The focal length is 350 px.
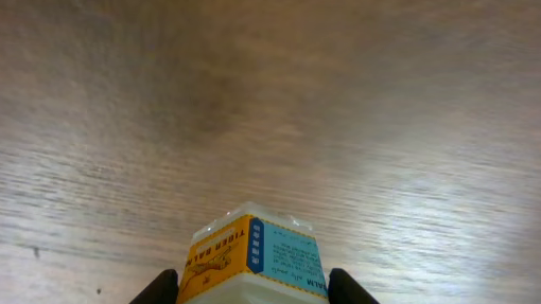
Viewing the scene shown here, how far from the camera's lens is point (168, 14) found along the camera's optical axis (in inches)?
4.89

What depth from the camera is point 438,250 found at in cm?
17.8

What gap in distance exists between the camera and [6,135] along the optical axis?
14.3 cm

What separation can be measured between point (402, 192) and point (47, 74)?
16.0cm

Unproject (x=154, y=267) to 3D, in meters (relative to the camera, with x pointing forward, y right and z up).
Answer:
(0.179, -0.062, -0.062)

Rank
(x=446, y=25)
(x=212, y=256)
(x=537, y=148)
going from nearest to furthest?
(x=212, y=256)
(x=446, y=25)
(x=537, y=148)

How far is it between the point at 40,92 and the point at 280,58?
0.098 metres

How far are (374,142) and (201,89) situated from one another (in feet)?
0.252

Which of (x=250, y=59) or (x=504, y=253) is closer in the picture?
(x=250, y=59)

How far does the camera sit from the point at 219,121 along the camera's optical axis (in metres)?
0.144

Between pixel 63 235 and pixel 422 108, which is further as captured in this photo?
pixel 63 235

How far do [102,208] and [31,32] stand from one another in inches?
3.16

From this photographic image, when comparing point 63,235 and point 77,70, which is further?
point 63,235

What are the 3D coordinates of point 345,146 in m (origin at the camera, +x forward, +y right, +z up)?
(0.151, 0.032, 0.002)

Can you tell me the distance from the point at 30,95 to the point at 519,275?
256 millimetres

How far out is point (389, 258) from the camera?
18.0cm

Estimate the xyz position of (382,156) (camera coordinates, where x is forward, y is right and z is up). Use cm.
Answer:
(15.3, 4.9, -0.2)

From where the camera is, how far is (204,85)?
0.448 feet

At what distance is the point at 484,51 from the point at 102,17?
0.144 m

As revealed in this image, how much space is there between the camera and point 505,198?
6.49 inches

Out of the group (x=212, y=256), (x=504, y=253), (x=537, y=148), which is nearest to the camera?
(x=212, y=256)

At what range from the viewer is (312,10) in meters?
0.126

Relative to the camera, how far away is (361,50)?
0.438ft
